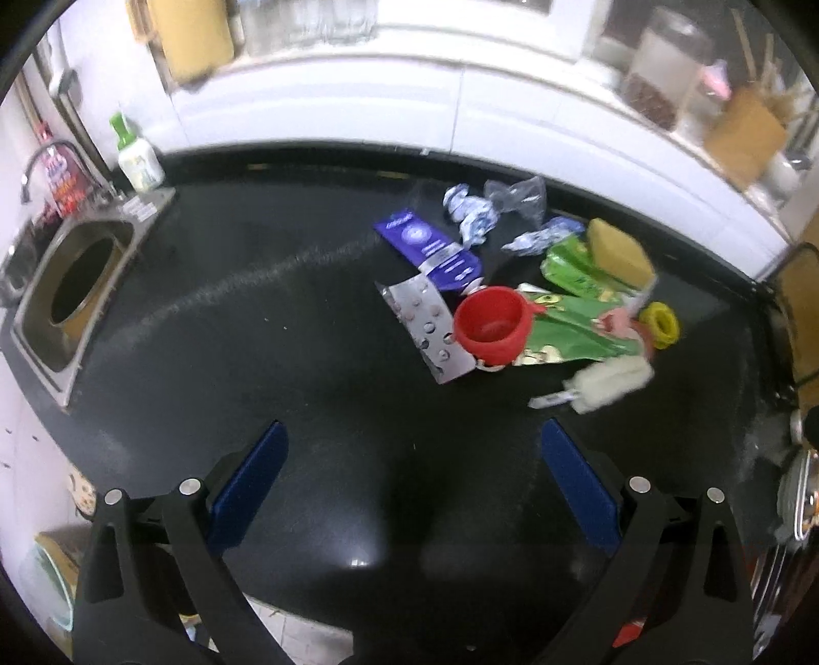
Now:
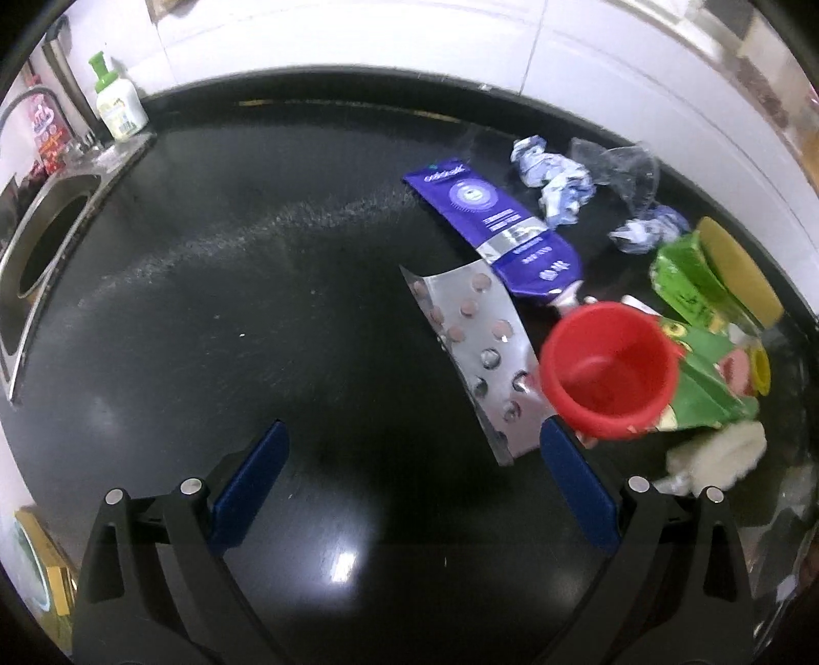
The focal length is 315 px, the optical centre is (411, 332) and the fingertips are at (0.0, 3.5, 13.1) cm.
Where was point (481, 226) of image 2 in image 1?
[420, 254]
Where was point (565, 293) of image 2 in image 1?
[470, 286]
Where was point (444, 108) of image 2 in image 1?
[399, 167]
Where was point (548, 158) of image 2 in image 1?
[466, 201]
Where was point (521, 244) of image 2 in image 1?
[444, 261]
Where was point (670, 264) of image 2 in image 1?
[557, 258]
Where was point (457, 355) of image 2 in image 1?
[410, 327]
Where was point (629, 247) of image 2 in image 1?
[518, 252]
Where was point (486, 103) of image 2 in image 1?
[426, 163]
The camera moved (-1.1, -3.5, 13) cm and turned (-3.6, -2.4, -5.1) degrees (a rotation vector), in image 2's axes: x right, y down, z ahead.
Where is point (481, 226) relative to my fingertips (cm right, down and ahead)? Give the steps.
Match in image 1: (420, 254)
Lens distortion: small
Without the rotation = (420, 254) rotated by (3.6, 2.4, 5.1) degrees = (441, 234)
Disparity in x = 441 - 481 = -40 px
Pixels from centre = 441 - 411 = 30 px
Depth = (focal length * move right - pixels from centre * move ahead) / disparity = (315 * (-1.1) - 30 * 13) / (-40) = (-346.5 - 390) / (-40) = -736.5 / (-40) = 18.4 cm
Right of the camera: about 4.4 cm
Down from the camera: about -6.5 cm
From the fingertips = (right, down, depth) - fingertips = (4.4, -6.5, 18.4) - (0.0, 3.5, 13.1) = (4.4, -10.0, 5.3) cm
If I closed now, would that point be between the fingertips? no
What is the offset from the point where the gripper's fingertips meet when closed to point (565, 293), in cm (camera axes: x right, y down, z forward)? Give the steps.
Match in image 1: (470, 286)
Lens distortion: too large to triangulate
Estimated depth: about 15.9 cm
Right of the camera: about 8.6 cm
Down from the camera: about -2.1 cm
From the fingertips = (right, down, depth) - fingertips = (8.6, -2.1, 15.9) - (0.0, 3.5, 13.1) = (8.6, -5.6, 2.8) cm
If I closed now, would that point be between the fingertips? no
